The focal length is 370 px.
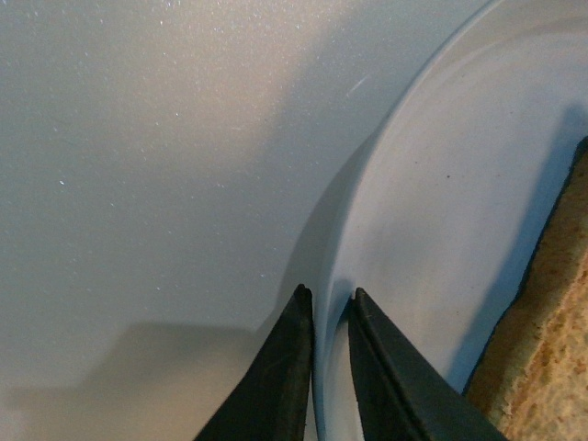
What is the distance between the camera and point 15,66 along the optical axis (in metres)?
0.08

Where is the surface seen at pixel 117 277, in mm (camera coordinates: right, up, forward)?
(-46, -13, 96)

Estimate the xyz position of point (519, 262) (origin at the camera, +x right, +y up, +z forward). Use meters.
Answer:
(0.071, -0.012, 0.115)

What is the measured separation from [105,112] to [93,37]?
1.8 centimetres

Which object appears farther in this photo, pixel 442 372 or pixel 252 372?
pixel 442 372

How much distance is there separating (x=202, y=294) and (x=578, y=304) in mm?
99

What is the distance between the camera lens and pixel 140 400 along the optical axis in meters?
0.10

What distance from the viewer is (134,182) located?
9.3 centimetres

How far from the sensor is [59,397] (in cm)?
9.7

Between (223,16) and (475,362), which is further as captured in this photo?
(475,362)

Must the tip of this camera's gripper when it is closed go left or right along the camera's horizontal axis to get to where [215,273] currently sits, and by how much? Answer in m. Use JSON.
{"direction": "left", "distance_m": 0.030}

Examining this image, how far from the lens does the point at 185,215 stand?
97 millimetres

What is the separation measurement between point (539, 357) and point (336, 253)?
0.200 feet

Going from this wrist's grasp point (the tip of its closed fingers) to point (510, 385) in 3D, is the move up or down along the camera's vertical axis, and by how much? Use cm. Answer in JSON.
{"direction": "down", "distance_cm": 2.2}

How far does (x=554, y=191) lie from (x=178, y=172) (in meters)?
0.12

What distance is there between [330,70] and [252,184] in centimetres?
3.8

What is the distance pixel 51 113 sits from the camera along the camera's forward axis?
8.7cm

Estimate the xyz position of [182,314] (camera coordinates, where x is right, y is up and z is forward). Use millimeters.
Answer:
(-31, -25, 101)

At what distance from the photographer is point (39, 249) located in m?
0.09

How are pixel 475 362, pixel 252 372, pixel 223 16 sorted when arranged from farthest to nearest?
pixel 475 362 → pixel 223 16 → pixel 252 372

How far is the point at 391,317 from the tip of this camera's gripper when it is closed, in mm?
19

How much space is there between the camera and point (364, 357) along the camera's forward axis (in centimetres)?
8.1

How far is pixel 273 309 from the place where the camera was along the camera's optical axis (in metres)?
0.10

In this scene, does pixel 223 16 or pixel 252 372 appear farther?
pixel 223 16

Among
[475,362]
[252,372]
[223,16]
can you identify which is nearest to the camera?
[252,372]

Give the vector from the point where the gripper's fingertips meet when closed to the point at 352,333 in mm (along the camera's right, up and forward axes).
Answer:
(5, -5, -13)
